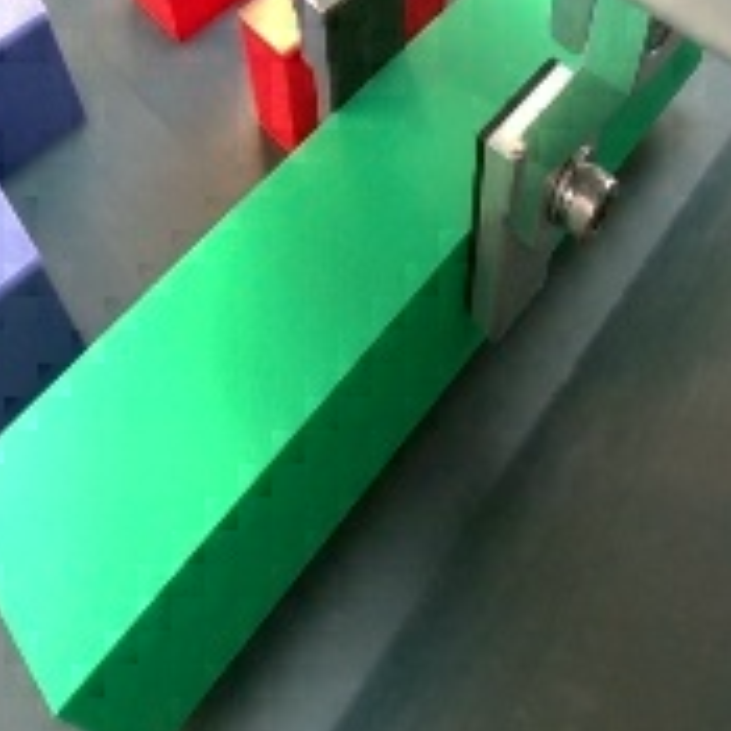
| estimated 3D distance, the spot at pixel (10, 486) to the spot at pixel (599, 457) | 10.7 cm |
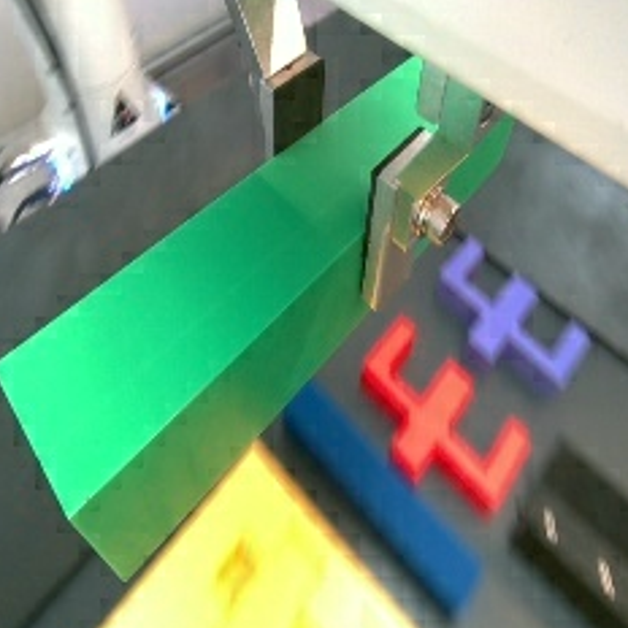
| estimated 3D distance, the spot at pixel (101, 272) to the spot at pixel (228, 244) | 28.3 cm |
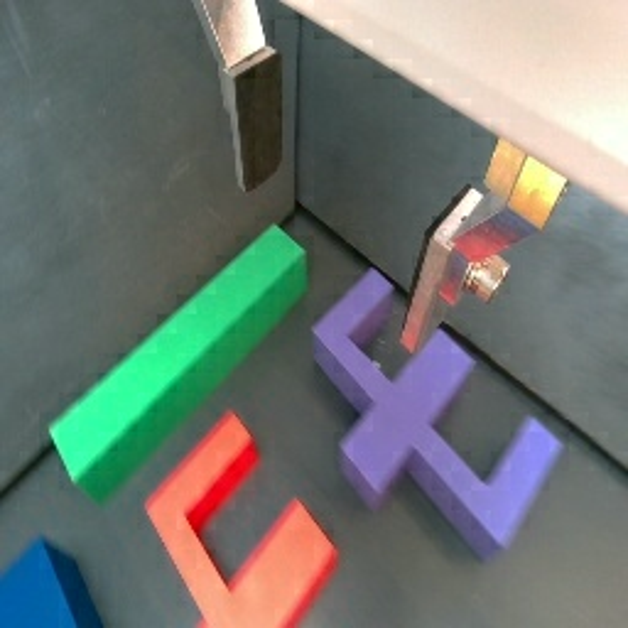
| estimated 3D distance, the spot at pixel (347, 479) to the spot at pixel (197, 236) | 19.3 cm |
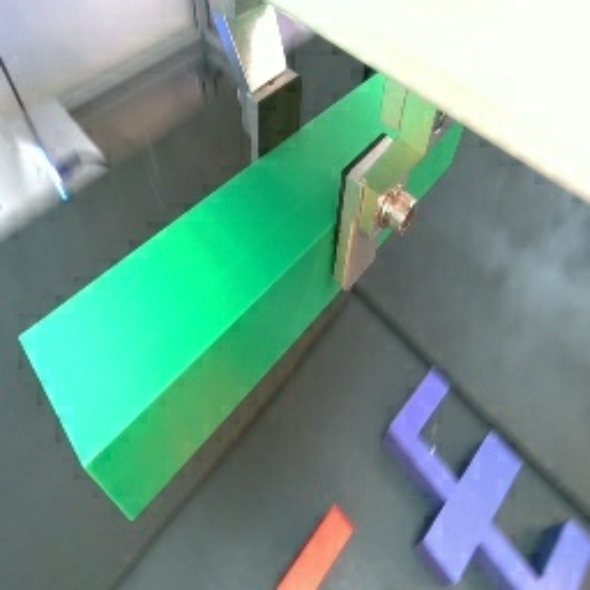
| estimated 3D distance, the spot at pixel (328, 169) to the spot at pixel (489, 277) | 27.3 cm |
